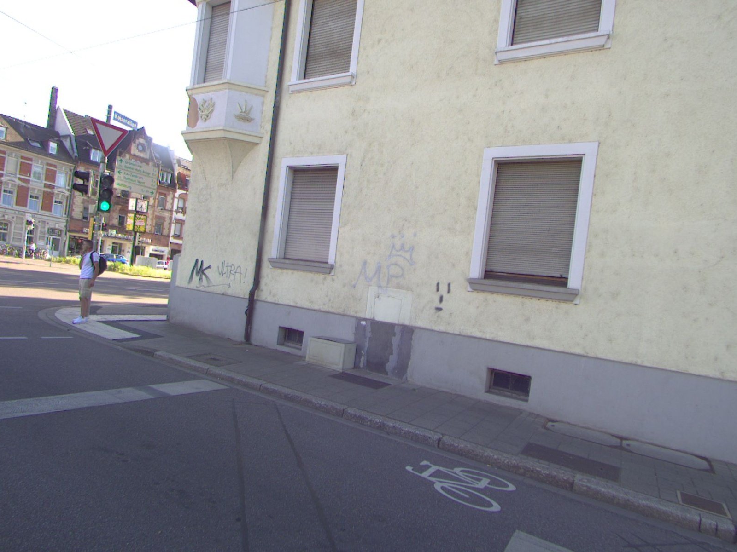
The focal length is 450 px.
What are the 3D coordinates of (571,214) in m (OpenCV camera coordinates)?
(2.81, -0.82, 6.36)

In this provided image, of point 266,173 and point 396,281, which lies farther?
point 266,173

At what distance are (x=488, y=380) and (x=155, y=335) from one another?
6435 millimetres

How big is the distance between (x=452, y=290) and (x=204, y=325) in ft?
18.1

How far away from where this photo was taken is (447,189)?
23.5 feet

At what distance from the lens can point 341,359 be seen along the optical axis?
7.34m

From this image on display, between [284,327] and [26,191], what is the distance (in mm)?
56260

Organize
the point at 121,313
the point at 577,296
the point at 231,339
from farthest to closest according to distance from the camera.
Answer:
the point at 121,313 → the point at 231,339 → the point at 577,296

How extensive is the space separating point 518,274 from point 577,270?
841mm

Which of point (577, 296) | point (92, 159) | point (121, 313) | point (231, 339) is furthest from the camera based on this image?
point (92, 159)

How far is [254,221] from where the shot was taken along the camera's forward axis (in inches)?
363

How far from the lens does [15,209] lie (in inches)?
1936

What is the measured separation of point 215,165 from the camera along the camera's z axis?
32.0 ft

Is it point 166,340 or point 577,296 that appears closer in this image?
point 577,296

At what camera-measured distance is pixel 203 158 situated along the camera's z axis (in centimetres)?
989

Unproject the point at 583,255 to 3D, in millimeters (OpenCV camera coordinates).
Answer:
(2870, -257, 6138)

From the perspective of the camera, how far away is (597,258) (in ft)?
19.8

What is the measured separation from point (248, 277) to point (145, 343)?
224 centimetres

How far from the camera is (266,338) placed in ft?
28.6

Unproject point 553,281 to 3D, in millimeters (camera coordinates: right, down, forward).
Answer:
(2614, 72, 6475)

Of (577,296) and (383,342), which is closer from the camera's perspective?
(577,296)

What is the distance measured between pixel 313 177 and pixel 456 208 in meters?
3.04

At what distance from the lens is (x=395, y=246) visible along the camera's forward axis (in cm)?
754
